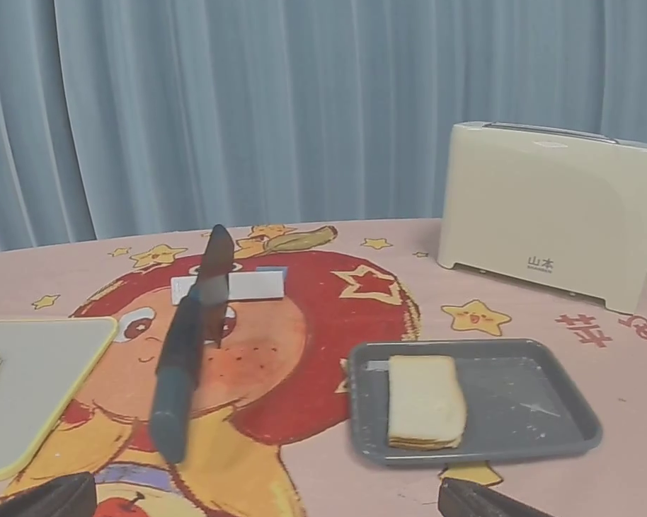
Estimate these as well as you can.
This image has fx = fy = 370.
- Find the distance between the tray located at (524, 409) and the camera. No need to be exact.
- ~0.22 m.
- Tell me how far into the scene the spot at pixel (124, 61) sits, measured from the camera. No need to be exact.
- ~0.89 m.
- From the camera, how far is the spot at pixel (354, 494)? No need to be exact.
- ~0.17 m.
- So which is further, the spot at pixel (214, 260) or the spot at pixel (379, 185)?
- The spot at pixel (379, 185).
- Depth estimate for the spot at pixel (359, 298), please. No need to be exact.
- ~0.37 m.
